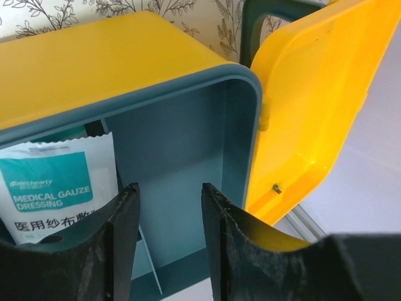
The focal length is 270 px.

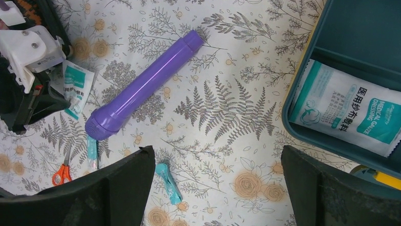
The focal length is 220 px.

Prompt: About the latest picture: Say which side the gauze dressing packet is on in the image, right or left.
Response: Right

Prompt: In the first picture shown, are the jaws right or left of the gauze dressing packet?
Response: Right

